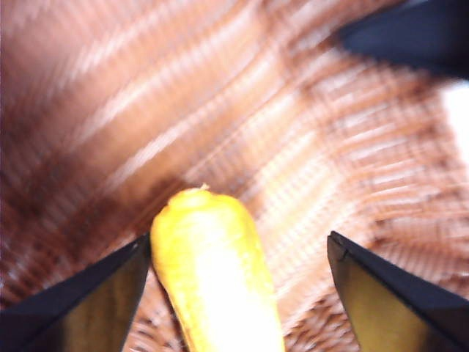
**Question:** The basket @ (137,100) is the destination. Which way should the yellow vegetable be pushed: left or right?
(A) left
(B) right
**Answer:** (A)

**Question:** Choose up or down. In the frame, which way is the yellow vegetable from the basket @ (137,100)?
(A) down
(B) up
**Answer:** (A)

